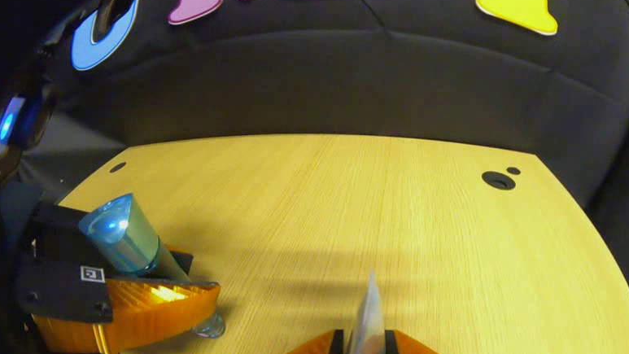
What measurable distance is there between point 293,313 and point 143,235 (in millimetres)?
147

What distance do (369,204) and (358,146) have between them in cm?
18.3

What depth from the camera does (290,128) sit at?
537mm

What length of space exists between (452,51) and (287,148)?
1.162 feet

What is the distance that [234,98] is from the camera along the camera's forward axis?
0.499 meters

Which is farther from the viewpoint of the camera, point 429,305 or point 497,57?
point 497,57

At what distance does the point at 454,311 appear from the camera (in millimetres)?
173

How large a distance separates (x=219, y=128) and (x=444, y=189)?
492mm

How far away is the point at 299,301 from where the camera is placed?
0.207m

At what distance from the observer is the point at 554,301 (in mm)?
146

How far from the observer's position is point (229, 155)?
1.653ft

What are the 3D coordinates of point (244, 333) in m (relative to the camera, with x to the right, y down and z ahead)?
(-0.068, 0.146, 0.181)

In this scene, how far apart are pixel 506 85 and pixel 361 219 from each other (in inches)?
15.04

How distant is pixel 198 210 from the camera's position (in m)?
0.354

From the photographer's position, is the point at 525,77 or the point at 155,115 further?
the point at 155,115

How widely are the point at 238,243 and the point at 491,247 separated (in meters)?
0.291

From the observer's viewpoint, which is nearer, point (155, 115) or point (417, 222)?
point (417, 222)

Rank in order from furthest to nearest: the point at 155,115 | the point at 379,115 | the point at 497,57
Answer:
1. the point at 155,115
2. the point at 379,115
3. the point at 497,57

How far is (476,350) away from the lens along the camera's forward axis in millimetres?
132

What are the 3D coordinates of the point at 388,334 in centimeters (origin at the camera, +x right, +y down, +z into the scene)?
(3.9, 9.8, 11.5)

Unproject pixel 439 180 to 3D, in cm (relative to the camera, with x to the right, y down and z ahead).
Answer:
(18.4, 0.0, 35.5)

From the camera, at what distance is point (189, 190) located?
1.339 feet

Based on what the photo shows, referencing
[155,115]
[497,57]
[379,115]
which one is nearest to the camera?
[497,57]
